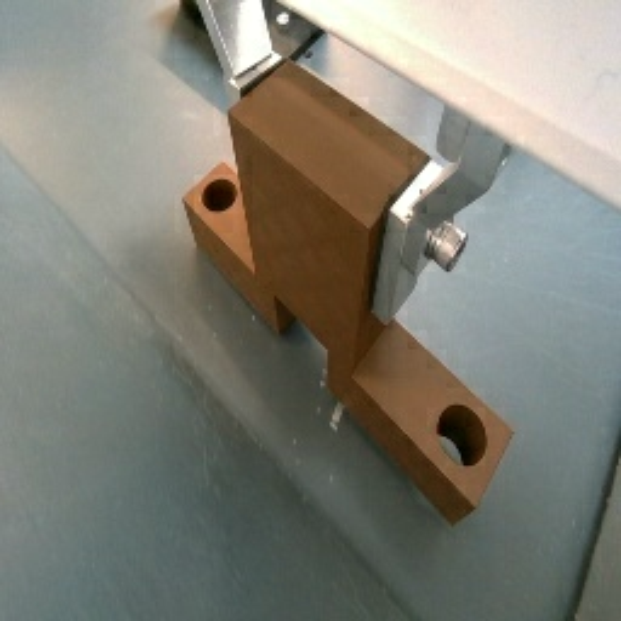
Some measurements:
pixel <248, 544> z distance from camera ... 0.143 m
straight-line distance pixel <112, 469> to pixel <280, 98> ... 0.124 m
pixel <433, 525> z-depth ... 0.175 m
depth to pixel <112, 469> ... 0.149 m
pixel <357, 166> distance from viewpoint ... 0.114 m
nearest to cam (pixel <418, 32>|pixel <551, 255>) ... pixel <418, 32>
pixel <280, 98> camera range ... 0.130 m
